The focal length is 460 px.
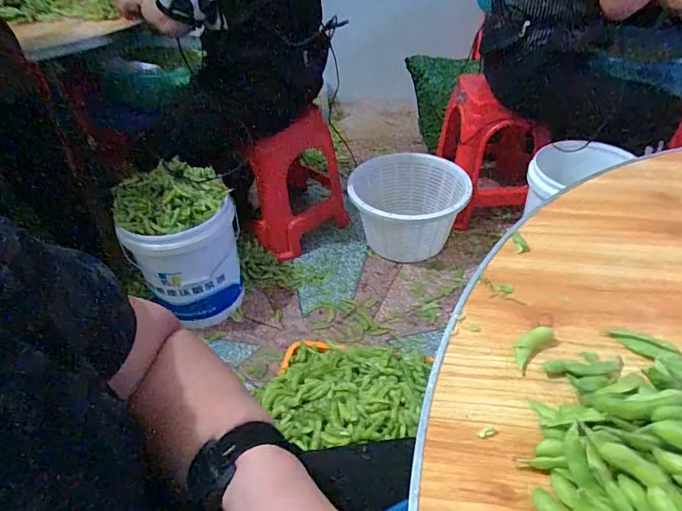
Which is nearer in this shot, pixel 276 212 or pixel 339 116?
pixel 276 212

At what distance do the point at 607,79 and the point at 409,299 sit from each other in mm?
866

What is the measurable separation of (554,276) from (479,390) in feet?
0.514

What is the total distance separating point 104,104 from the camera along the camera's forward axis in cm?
131.8

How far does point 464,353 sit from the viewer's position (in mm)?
378

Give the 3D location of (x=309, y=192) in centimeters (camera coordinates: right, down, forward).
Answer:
(-11.6, -23.6, 170.7)

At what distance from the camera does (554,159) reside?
50.16 inches

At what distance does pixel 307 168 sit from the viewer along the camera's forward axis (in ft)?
5.720

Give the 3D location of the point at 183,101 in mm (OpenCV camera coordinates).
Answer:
(-450, -439, 1304)

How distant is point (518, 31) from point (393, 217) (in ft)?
1.956

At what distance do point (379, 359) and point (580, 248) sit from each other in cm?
52.2

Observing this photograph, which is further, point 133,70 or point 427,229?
point 427,229

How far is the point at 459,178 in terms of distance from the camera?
1.478 metres

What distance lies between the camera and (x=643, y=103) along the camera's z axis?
1.419 m

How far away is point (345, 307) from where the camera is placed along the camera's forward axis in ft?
4.457

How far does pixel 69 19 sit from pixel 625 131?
1726 mm

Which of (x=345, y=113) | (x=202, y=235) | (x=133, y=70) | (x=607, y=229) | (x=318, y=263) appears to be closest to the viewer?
(x=607, y=229)

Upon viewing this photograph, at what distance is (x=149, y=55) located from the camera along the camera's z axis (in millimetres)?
1294

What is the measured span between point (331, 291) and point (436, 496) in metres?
1.133

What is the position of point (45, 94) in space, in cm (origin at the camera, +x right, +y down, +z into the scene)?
(-78.8, -43.0, 121.9)

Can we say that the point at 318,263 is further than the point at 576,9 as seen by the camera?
Yes

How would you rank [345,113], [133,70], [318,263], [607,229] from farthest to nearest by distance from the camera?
[345,113]
[318,263]
[133,70]
[607,229]

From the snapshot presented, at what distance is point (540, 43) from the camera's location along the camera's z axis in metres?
1.250
